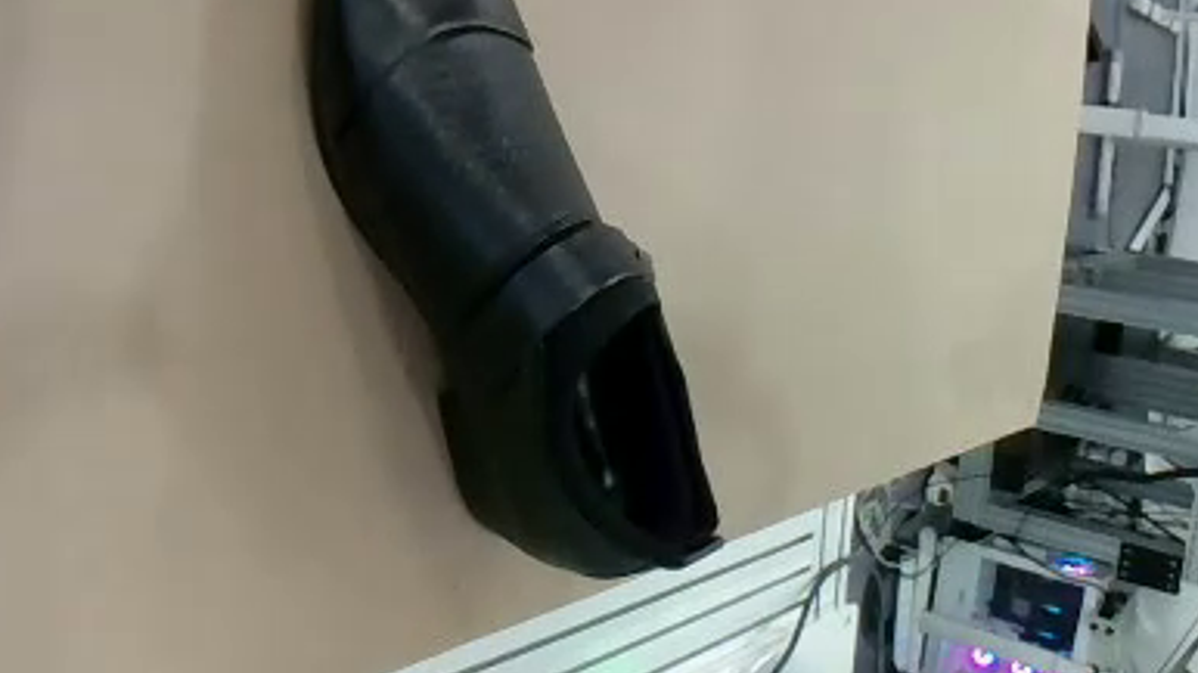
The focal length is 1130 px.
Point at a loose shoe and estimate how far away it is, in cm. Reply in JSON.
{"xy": [501, 227], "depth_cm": 35.3}
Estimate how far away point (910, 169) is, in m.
0.67
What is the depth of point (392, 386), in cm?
40.9
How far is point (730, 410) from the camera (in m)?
0.58
